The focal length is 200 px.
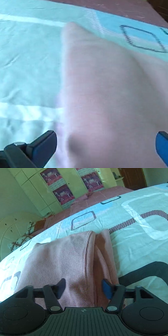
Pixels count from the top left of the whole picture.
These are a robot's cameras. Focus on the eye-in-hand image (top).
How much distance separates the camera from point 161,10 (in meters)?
2.966

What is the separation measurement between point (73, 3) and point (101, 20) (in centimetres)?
81.5

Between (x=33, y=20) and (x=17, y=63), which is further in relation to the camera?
(x=33, y=20)

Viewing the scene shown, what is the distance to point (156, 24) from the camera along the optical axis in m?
1.271

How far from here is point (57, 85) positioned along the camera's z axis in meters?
0.265

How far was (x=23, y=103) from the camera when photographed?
228 millimetres

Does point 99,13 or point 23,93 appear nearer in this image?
point 23,93

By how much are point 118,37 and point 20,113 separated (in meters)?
0.290

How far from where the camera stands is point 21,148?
10.0cm

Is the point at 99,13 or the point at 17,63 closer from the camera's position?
the point at 17,63

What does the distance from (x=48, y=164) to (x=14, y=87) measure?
0.111 metres

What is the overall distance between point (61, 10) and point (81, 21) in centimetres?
6.3

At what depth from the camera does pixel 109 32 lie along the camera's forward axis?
429mm

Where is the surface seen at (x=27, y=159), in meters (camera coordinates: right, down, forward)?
(-0.026, 0.033, 0.083)

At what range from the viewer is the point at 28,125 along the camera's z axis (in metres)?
0.205

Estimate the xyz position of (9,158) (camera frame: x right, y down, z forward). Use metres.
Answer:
(-0.034, 0.033, 0.083)

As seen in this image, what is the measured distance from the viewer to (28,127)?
0.203m
